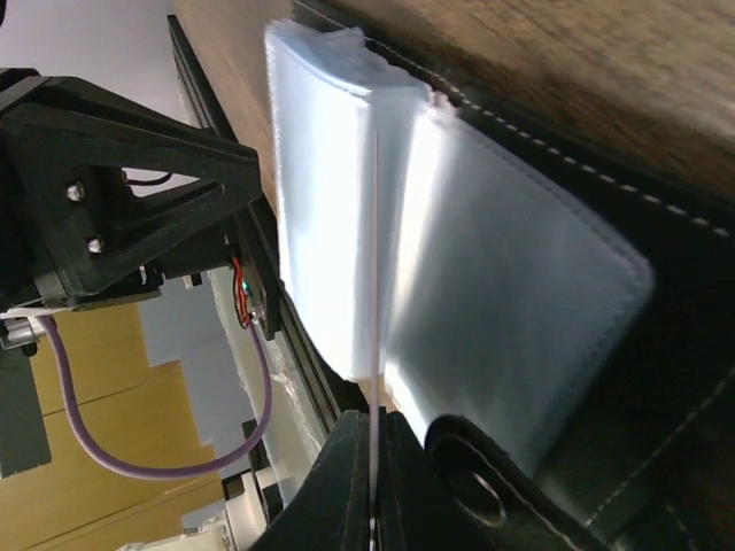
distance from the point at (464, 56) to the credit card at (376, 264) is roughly 0.049 meters
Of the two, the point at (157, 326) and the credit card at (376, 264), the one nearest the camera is the credit card at (376, 264).
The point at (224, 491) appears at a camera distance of 2.988 meters.
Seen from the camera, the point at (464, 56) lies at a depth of 0.085 meters.
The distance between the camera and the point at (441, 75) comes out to 0.090 meters.
